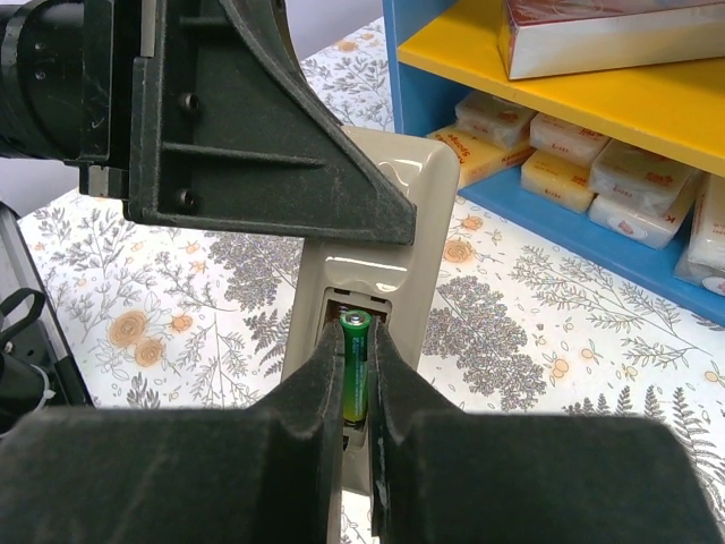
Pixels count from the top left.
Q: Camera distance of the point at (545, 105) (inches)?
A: 13.0
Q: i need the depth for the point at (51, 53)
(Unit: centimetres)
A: 14.5
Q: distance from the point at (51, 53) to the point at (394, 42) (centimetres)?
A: 30.4
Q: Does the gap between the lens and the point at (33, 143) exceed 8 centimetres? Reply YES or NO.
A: YES
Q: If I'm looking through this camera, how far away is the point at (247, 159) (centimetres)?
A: 13.7
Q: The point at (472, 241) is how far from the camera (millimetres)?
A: 437
